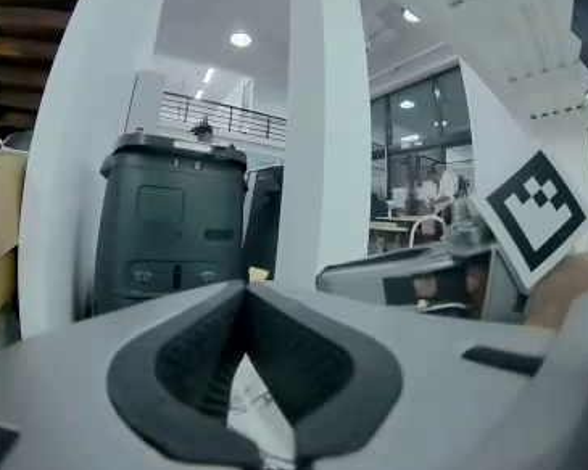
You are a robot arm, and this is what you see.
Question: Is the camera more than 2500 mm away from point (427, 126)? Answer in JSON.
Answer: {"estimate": true}

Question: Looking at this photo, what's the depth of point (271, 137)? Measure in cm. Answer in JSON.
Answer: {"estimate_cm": 656.0}

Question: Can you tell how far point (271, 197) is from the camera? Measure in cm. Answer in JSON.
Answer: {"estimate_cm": 117.2}

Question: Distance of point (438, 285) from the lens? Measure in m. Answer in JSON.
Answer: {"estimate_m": 0.150}

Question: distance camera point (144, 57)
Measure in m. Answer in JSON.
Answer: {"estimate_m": 1.704}

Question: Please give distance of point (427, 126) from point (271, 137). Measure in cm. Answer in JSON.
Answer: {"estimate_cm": 426.5}

